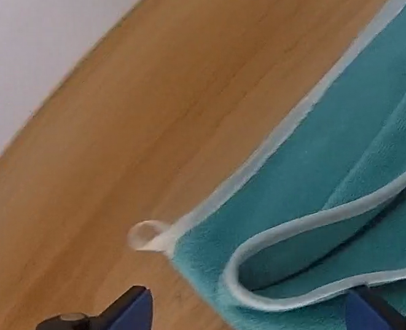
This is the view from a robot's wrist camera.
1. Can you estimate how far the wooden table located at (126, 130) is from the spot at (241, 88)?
~2.7 inches.
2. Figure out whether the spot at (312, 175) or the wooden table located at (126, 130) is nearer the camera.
The spot at (312, 175).
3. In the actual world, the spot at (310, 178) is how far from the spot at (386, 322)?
~4.2 inches.
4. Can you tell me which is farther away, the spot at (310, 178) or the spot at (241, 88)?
The spot at (241, 88).
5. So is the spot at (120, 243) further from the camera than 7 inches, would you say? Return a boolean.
True
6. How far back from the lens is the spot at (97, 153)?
~10.2 inches.
